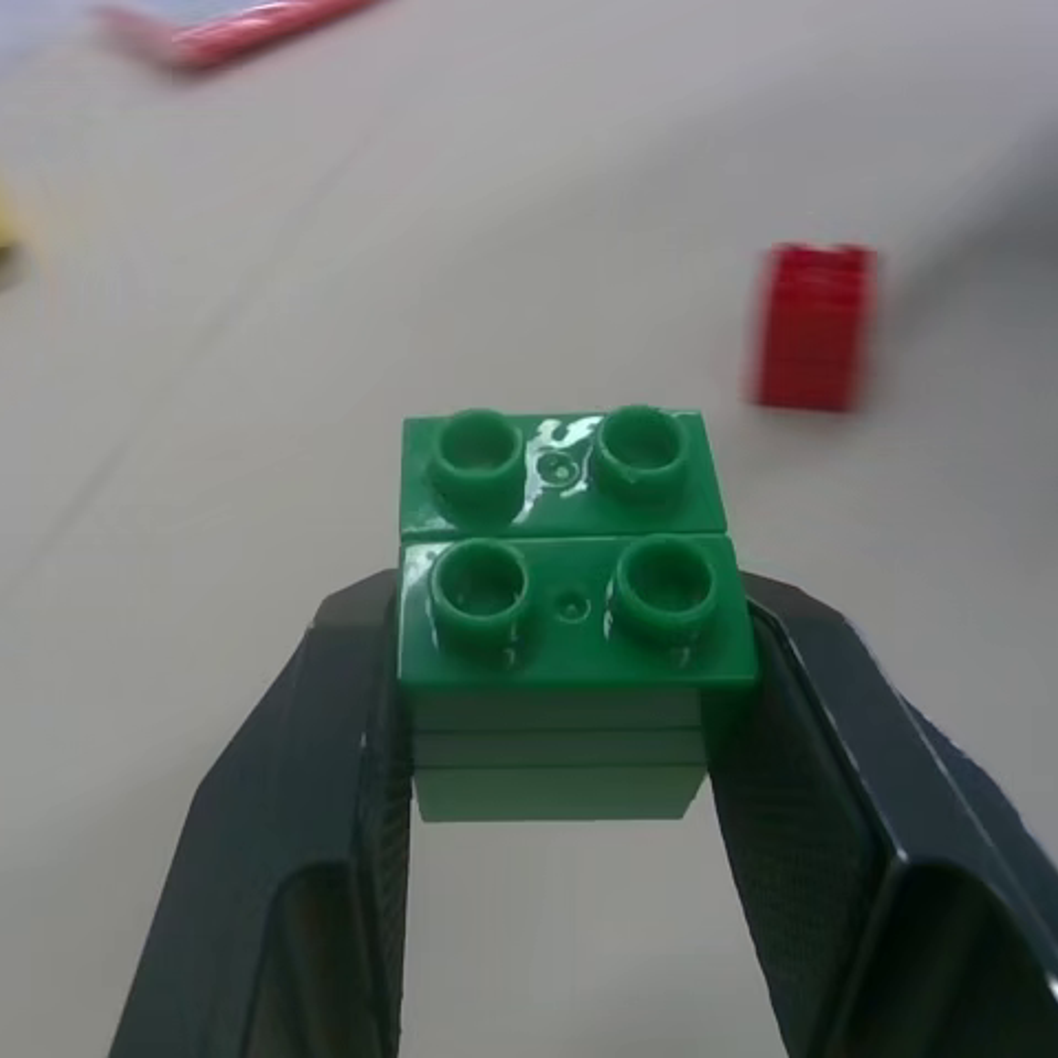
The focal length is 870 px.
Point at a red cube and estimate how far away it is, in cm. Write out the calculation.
Position in the image: (818, 287)
Endpoints: (805, 408), (825, 250)
Size in the image = √((825 − 805)² + (408 − 250)²) = 159 px
Real size ≈ 4.7 cm
Depth = focal length × real size / size in the image = 870 × 4.7 / 159 = 25.7 cm
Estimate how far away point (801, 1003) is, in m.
0.069
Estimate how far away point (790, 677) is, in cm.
7.2
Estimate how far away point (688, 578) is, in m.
0.078
